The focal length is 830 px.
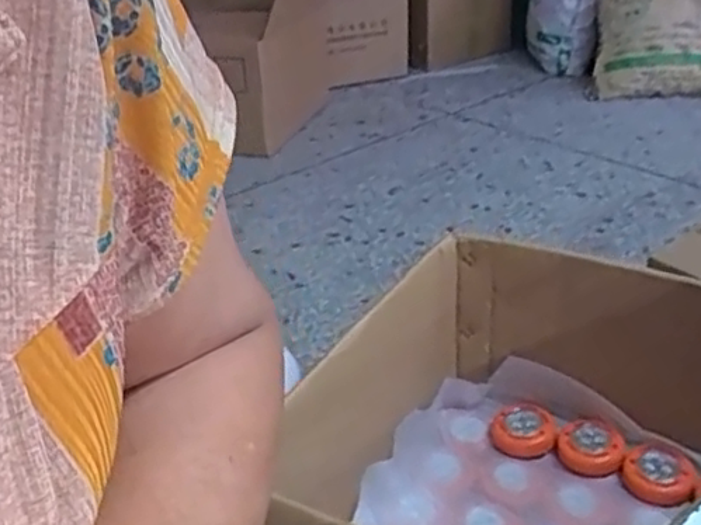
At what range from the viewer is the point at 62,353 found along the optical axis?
21.0cm

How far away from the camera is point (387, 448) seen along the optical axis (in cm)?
82.8

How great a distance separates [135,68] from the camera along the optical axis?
0.24m

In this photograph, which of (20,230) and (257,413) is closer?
(20,230)

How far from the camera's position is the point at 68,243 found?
0.21 m

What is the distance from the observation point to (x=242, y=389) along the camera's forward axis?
13.25 inches

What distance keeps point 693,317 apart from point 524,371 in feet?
0.62

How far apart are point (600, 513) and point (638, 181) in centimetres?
178.4

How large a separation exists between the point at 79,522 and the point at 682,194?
2371 mm

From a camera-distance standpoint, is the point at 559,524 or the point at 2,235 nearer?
the point at 2,235

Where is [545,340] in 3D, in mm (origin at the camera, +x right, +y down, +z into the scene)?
(210, 84, 906)

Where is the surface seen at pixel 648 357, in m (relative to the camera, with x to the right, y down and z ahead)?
(0.303, 0.096, 0.859)

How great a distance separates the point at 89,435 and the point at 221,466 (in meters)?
0.08

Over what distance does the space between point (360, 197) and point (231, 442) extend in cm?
214.6

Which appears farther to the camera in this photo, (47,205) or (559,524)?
(559,524)

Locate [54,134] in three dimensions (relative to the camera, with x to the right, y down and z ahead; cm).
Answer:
(-7.4, -3.2, 20.4)

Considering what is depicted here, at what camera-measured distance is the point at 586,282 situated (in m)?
0.87

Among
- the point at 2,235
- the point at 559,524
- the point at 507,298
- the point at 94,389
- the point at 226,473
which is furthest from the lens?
the point at 507,298

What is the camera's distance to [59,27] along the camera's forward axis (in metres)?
0.20

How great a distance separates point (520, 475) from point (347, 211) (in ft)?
5.01

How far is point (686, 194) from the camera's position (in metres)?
2.34

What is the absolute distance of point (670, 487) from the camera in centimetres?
83.1

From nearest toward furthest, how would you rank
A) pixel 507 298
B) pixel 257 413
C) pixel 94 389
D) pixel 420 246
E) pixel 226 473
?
pixel 94 389
pixel 226 473
pixel 257 413
pixel 507 298
pixel 420 246
